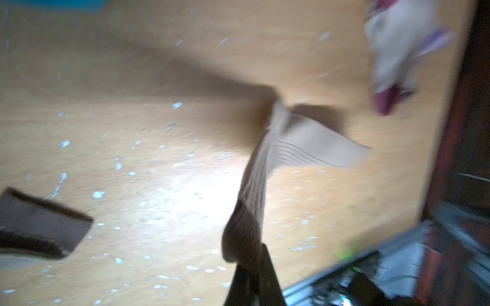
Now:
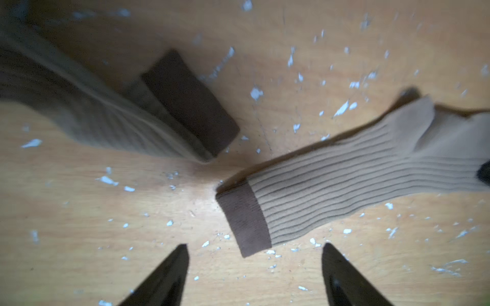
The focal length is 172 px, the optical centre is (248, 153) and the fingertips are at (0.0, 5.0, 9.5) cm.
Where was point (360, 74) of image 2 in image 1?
[180, 157]
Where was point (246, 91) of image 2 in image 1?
[89, 195]
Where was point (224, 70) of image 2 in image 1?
[63, 188]
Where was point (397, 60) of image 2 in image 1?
[206, 140]
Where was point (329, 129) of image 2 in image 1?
[170, 196]
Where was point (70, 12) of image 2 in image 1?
out of view
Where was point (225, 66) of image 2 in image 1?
[63, 185]
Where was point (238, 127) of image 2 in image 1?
[91, 220]
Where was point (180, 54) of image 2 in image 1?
[17, 190]
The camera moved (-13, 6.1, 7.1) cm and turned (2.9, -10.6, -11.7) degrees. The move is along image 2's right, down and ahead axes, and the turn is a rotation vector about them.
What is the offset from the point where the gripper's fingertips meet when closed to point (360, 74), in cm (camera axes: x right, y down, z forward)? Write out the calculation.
In image 1: (180, 157)
Lens distortion: small
Without the rotation = (180, 157) rotated by (-2.9, 10.6, 11.7) degrees = (214, 155)
Disparity in x = 214 - 360 = -146 px
Pixels from centre = 214 - 248 = -34 px
Depth = (focal length * move right - pixels from centre * move ahead) / disparity = (172 * (-13) - (-34) * 7.1) / (-146) = (-2236 - (-241.4)) / (-146) = -1994.6 / (-146) = 13.7 cm
Right of the camera: about 9.0 cm
Down from the camera: about -5.9 cm
Offset = (right, down, depth) - fingertips = (9.0, -5.9, 13.7) - (0.0, 5.0, 9.5) = (9.0, -10.9, 4.2) cm
Would the fingertips close on that exact spot? no
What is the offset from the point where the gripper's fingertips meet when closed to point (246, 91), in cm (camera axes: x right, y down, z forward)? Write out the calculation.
In image 1: (89, 195)
Lens distortion: small
Without the rotation = (89, 195) rotated by (-2.9, 10.6, 11.7) degrees = (134, 172)
Disparity in x = 134 - 246 = -112 px
Pixels from centre = 134 - 248 = -114 px
Depth = (focal length * move right - pixels from centre * move ahead) / disparity = (172 * (-13) - (-114) * 7.1) / (-112) = (-2236 - (-809.4)) / (-112) = -1426.6 / (-112) = 12.7 cm
Right of the camera: about -0.1 cm
Down from the camera: about -4.3 cm
Offset = (right, down, depth) - fingertips = (-0.1, -4.3, 12.7) - (0.0, 5.0, 9.5) = (-0.1, -9.3, 3.2) cm
Would the fingertips close on that exact spot? no
